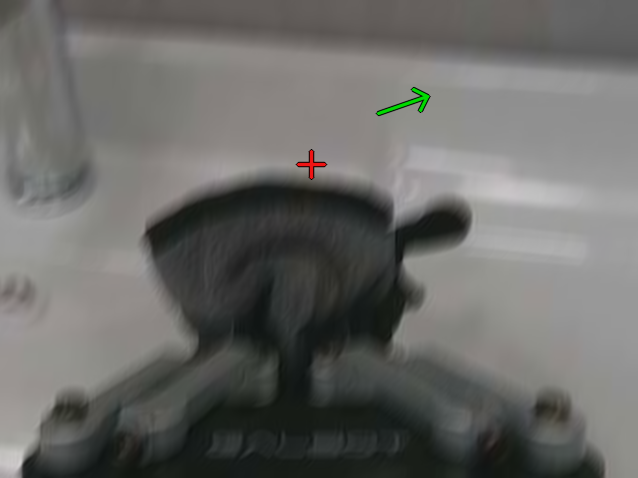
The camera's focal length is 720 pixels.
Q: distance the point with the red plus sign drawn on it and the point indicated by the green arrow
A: 7.5 centimetres
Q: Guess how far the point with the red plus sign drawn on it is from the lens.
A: 41.3 centimetres
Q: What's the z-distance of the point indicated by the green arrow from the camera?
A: 39.1 centimetres
